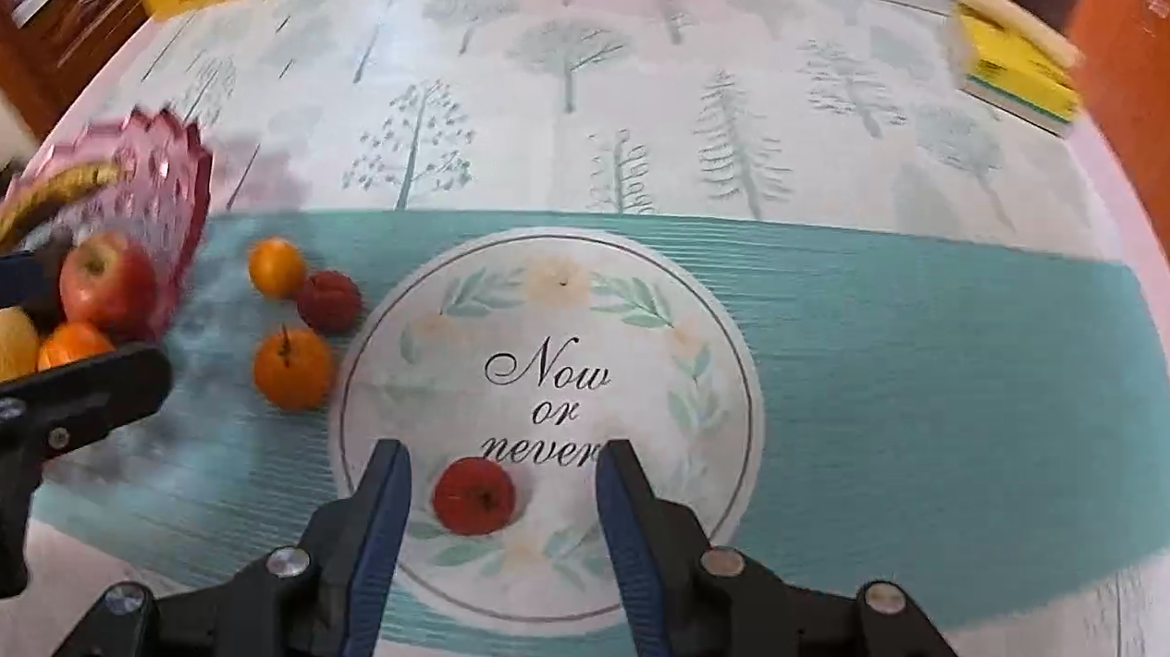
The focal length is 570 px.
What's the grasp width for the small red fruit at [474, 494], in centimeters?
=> ~3.4 centimeters
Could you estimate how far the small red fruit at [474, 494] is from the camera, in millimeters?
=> ~213 millimeters
